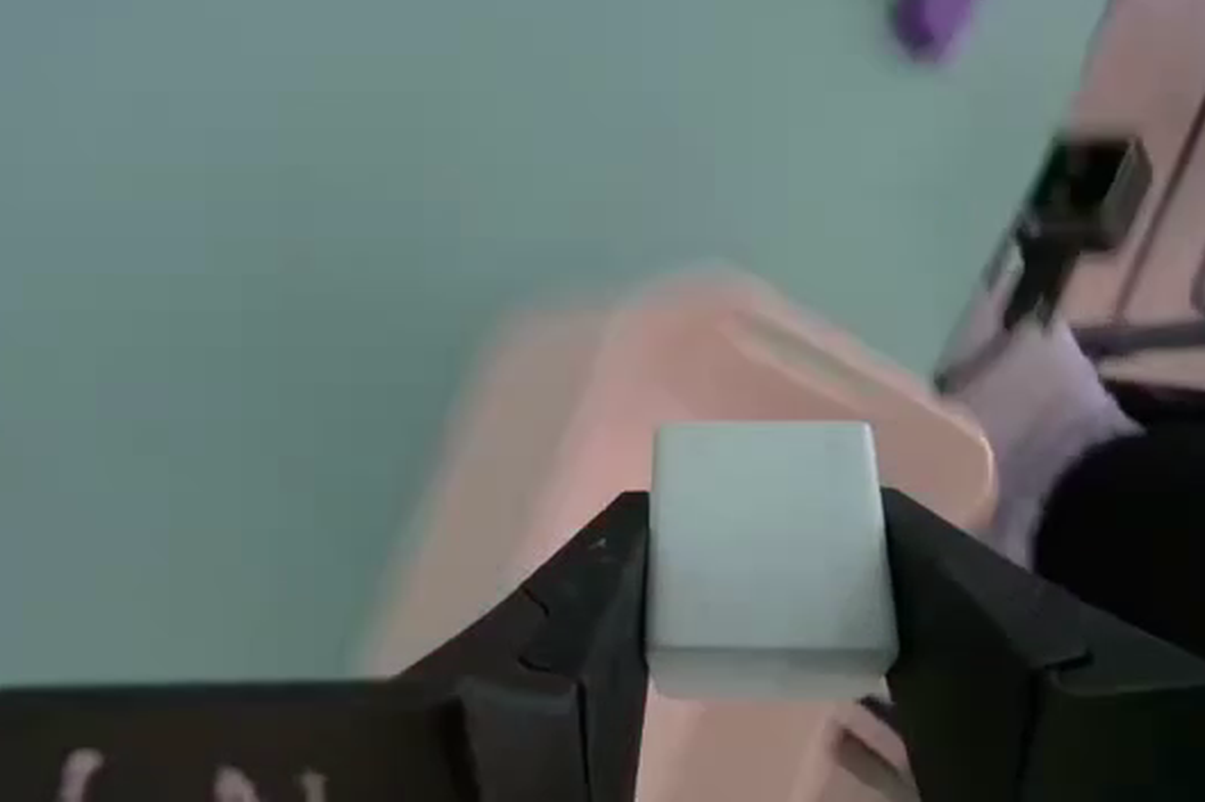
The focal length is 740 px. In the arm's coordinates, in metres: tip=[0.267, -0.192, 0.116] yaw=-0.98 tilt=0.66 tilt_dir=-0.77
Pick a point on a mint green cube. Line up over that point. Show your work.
Mint green cube: pixel (768, 529)
Where the gripper would land: (448, 390)
Offset right in the picture ≈ -0.010 m (measured parallel to the ground, though from here the point appears right of the landing spot)
Offset up in the picture ≈ 0.007 m (measured parallel to the ground, though from here the point appears below the landing spot)
Picture right, in the arm's axes = (cos(yaw), sin(yaw)) = (cos(-0.98), sin(-0.98)) = (0.557, -0.830)
Picture up, in the arm's axes = (-sin(yaw), cos(yaw)) = (0.830, 0.557)
Move = offset right × picture right + offset up × picture up = -0.010 × (0.557, -0.830) + 0.007 × (0.830, 0.557) = (0.000, 0.012) m
Goal = tip + move = (0.267, -0.192) + (0.000, 0.012) = (0.267, -0.180) m
Length of the move = √(0.000² + 0.012²) = 0.012 m
Lined up already (within 0.02 m)? 0.012 < 0.02, so yes
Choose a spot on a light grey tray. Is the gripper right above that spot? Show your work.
Light grey tray: pixel (636, 415)
Where the gripper would land: (448, 390)
Offset right in the picture ≈ 0.058 m
Offset up in the picture ≈ -0.015 m
Picture right, in the arm's axes = (cos(yaw), sin(yaw)) = (cos(-0.98), sin(-0.98)) = (0.557, -0.830)
Picture up, in the arm's axes = (-sin(yaw), cos(yaw)) = (0.830, 0.557)
Move = offset right × picture right + offset up × picture up = 0.058 × (0.557, -0.830) + (-0.015) × (0.830, 0.557) = (0.020, -0.056) m
Goal = tip + move = (0.267, -0.192) + (0.020, -0.056) = (0.287, -0.248) m
Length of the move = √(0.020² + (-0.056)²) = 0.059 m
Lined up (within 0.02 m)? 0.059 ≥ 0.02, so no
